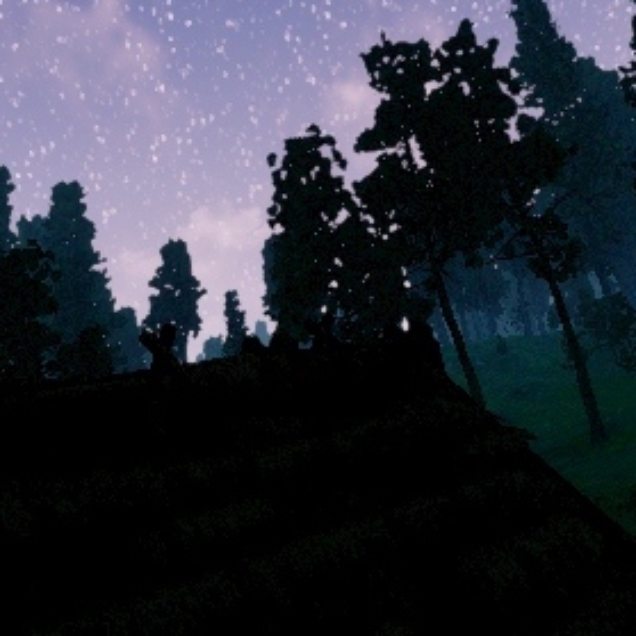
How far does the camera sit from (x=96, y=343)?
58436 millimetres

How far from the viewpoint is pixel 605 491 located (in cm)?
3670

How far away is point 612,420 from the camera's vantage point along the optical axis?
204 feet

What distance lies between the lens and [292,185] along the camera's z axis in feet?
196

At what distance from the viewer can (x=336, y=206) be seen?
5771cm

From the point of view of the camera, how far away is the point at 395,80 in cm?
6156

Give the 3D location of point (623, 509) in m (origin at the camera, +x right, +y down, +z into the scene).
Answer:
(13.21, 8.32, 31.44)

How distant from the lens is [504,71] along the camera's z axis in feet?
194

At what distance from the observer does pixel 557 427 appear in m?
68.5

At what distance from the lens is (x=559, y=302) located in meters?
56.5
